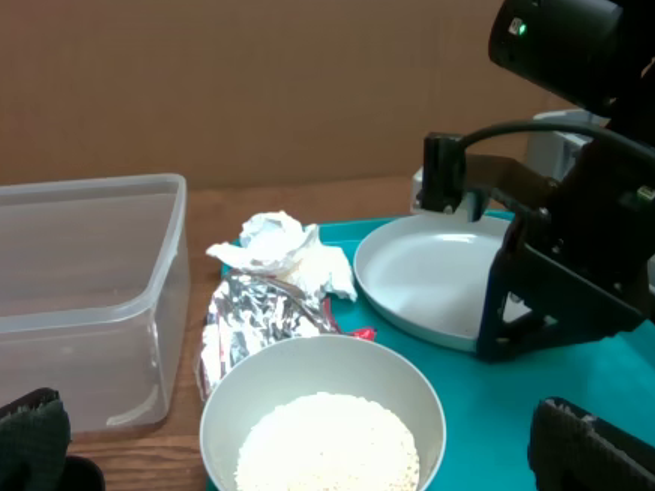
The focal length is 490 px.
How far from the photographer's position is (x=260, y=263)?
0.38 m

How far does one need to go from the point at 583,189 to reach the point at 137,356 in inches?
9.76

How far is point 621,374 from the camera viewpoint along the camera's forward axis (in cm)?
32.8

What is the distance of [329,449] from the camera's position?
0.27 m

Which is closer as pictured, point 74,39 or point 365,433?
point 365,433

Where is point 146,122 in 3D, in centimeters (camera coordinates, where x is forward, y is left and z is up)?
(57.5, 21.9, 14.8)

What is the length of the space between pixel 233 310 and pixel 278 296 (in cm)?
3.2

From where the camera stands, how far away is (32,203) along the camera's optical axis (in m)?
0.38

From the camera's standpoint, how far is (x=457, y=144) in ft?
0.90

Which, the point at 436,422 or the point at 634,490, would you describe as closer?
the point at 634,490

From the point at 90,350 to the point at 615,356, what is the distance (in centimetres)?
33.6

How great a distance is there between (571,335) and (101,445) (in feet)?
0.92

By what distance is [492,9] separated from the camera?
0.55 meters

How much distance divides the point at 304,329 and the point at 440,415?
0.10 m

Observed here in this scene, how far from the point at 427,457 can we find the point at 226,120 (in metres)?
0.46

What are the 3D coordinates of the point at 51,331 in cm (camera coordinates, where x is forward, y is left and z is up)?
(23.5, 13.8, -4.3)

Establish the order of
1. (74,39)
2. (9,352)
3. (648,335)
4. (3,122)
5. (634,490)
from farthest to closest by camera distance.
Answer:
(3,122) > (74,39) > (648,335) > (9,352) > (634,490)

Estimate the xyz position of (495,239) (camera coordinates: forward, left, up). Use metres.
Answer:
(0.472, -0.158, 0.006)

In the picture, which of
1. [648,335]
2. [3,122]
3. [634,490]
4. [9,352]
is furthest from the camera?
[3,122]

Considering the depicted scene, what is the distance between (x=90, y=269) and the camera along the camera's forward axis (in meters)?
0.41

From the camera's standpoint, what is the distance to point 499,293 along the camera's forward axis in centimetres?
28.1

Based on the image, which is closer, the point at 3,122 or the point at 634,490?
the point at 634,490

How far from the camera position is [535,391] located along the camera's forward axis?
31.7cm
